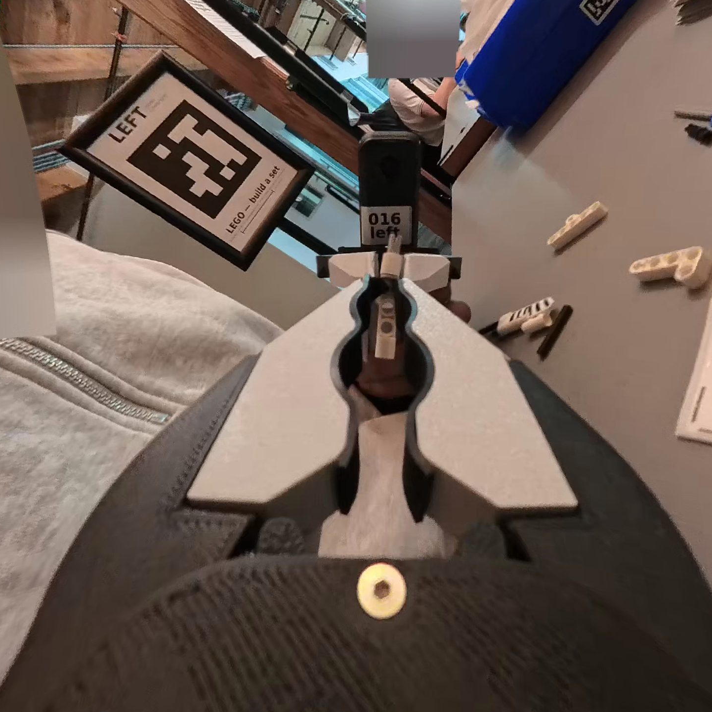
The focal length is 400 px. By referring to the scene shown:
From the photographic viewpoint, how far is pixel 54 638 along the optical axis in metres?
0.056

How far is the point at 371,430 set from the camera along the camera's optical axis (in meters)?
0.267

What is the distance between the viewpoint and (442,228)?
1.724 metres

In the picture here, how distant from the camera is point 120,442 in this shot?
0.717ft

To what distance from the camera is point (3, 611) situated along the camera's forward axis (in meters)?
0.160

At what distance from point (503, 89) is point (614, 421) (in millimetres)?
429

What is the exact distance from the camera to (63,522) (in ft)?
0.607

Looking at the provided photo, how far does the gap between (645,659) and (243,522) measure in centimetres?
5.4

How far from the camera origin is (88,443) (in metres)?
0.211

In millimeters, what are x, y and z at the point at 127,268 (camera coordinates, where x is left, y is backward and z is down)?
(176, -320, -72)

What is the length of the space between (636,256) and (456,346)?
6.03 inches

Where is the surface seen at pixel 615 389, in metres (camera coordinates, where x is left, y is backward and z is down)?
(-0.110, -0.160, 0.013)

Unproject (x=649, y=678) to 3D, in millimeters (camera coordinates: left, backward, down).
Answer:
(-32, -45, 34)

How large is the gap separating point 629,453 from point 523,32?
45.7cm

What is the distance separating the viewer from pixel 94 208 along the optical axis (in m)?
4.042

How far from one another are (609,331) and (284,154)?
0.701 m

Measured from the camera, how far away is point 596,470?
68 mm

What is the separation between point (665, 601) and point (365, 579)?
0.130 ft
